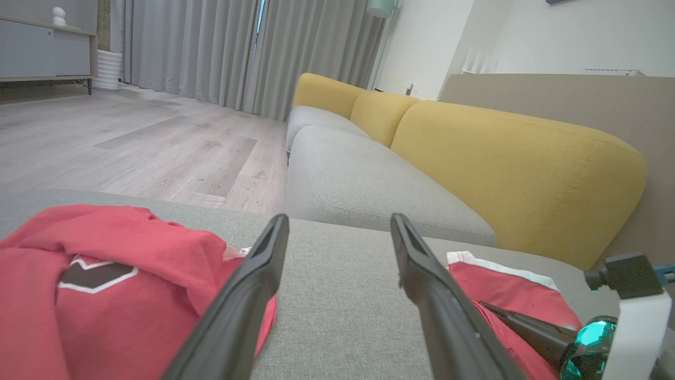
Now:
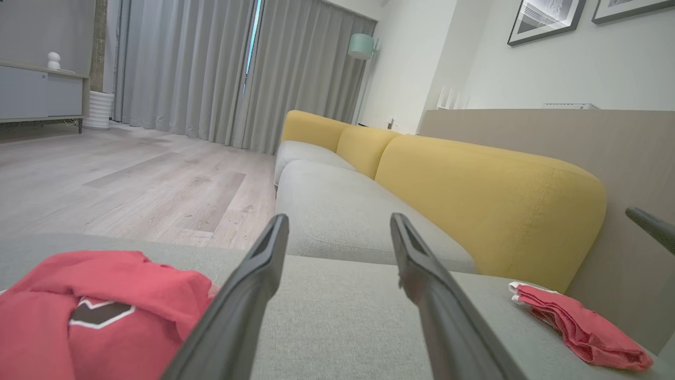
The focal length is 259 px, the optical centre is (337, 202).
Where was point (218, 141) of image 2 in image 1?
[228, 105]
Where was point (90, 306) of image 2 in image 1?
[84, 266]
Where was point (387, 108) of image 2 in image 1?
[406, 72]
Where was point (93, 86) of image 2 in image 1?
[100, 44]
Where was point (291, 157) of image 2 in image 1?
[304, 122]
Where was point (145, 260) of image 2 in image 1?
[151, 217]
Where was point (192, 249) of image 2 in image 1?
[204, 210]
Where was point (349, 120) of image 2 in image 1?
[365, 84]
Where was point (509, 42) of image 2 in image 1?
[547, 0]
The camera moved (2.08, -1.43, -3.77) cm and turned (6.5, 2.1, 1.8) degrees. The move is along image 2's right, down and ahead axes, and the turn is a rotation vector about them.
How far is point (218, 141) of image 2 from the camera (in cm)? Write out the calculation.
In image 1: (228, 105)
Lens distortion: small
Without the rotation = (228, 105) rotated by (-6.5, -2.1, -1.8) degrees = (218, 140)
Shift in y = 140 - 141 = -1 px, too small to triangulate
Estimated depth ≈ 333.5 cm
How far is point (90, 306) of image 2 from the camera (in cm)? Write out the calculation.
In image 1: (84, 266)
Lens distortion: too large to triangulate
Estimated depth ≈ 16.6 cm
